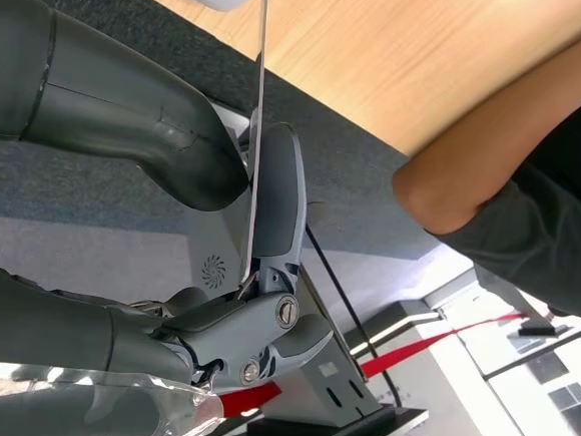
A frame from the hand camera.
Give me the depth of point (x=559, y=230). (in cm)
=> 53.3 cm.
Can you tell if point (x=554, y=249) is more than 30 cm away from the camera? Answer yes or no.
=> Yes.
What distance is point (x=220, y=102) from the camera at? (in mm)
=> 1277 mm.
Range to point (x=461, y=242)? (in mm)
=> 551 mm.
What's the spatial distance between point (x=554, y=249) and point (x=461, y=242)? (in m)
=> 0.099 m.
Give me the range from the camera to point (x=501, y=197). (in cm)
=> 52.1 cm.
